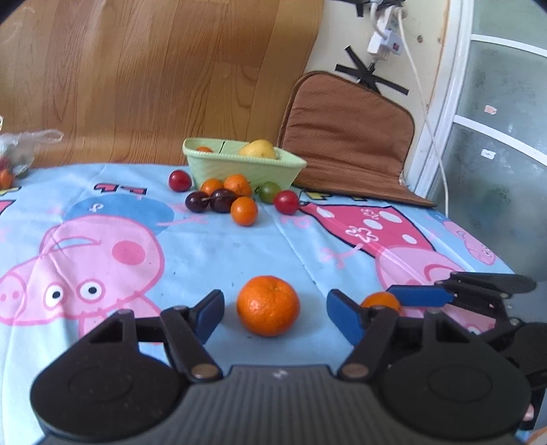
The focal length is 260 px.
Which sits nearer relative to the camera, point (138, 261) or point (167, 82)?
point (138, 261)

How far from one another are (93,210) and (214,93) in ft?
1.029

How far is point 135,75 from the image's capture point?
330 millimetres

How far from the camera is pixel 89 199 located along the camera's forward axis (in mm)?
240

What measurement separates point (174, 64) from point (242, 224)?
33.4cm

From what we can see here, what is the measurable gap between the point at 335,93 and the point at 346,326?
1.623 feet

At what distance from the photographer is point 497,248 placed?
1.488ft

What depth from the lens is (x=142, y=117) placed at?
0.384 meters

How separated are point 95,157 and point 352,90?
538mm

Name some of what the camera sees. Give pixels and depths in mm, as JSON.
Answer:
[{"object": "yellow fruit", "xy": [258, 149], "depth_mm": 401}, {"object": "mandarin", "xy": [268, 305], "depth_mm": 137}, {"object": "cartoon tablecloth", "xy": [212, 250], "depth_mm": 215}, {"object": "green basket", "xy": [219, 168], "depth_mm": 298}]

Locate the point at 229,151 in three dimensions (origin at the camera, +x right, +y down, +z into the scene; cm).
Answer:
(-9.3, -15.3, 44.2)

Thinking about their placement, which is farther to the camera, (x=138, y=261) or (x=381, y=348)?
(x=138, y=261)

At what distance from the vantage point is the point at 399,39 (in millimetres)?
378

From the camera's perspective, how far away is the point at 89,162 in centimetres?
35.6

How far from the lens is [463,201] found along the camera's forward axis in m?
0.542

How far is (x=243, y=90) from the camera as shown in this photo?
0.425 metres

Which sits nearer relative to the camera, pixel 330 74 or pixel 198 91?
pixel 198 91

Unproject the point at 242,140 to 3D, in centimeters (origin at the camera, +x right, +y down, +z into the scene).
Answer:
(-7.6, -19.2, 48.6)
